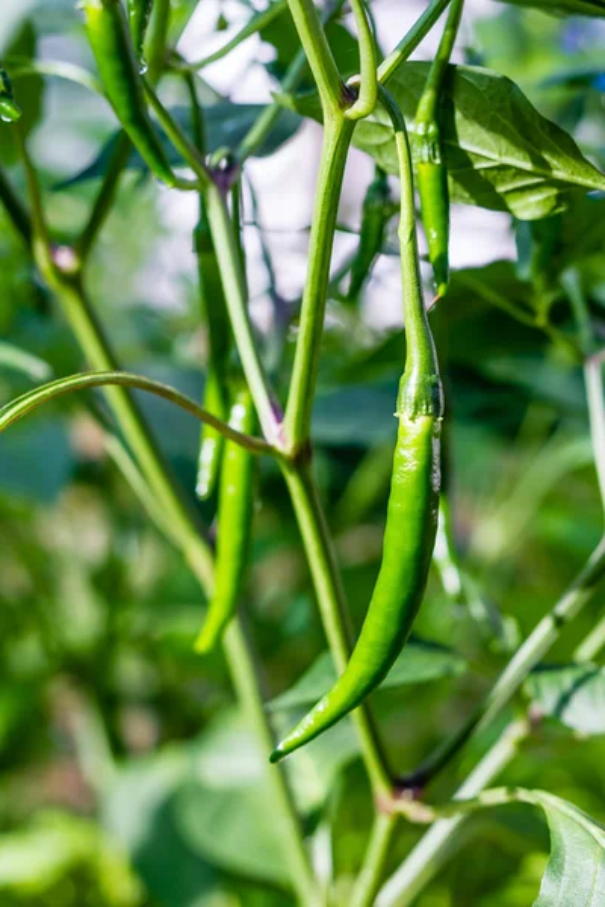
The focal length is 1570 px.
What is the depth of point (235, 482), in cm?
35.7
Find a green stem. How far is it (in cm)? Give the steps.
Pixel: (333, 606)
Endpoints: (297, 461), (384, 797)
Span in the image = √((384 − 297)² + (797 − 461)²) = 347 px
True span ≈ 7.4 cm
Depth = focal length × true span / span in the image = 1570 × 7.4 / 347 = 33.5 cm
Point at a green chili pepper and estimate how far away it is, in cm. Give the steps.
Pixel: (403, 493)
Endpoints: (344, 715), (394, 103)
Span in the image = √((394 − 344)² + (715 − 103)²) = 614 px
True span ≈ 10.7 cm
Depth = focal length × true span / span in the image = 1570 × 10.7 / 614 = 27.4 cm
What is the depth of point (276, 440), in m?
0.325
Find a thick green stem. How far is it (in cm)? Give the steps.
Pixel: (318, 280)
Endpoints: (294, 449), (339, 120)
Span in the image = √((339 − 294)² + (449 − 120)²) = 332 px
True span ≈ 6.3 cm
Depth = focal length × true span / span in the image = 1570 × 6.3 / 332 = 29.8 cm
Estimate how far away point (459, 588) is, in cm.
39.0
